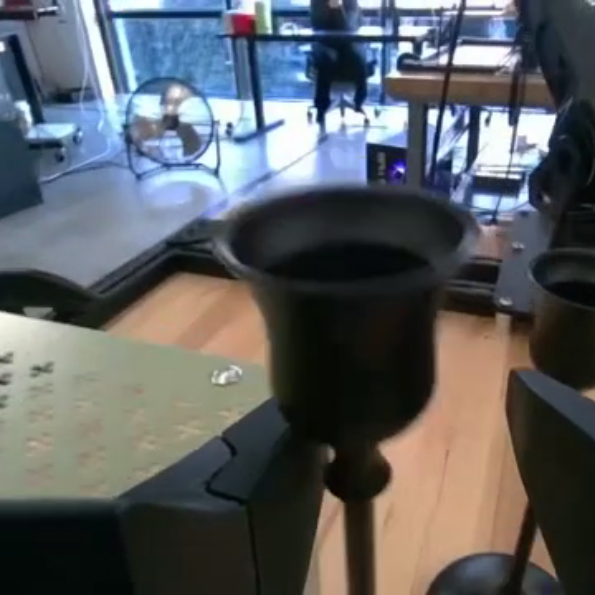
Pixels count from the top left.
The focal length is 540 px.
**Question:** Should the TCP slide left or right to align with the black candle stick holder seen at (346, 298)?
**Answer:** Left.

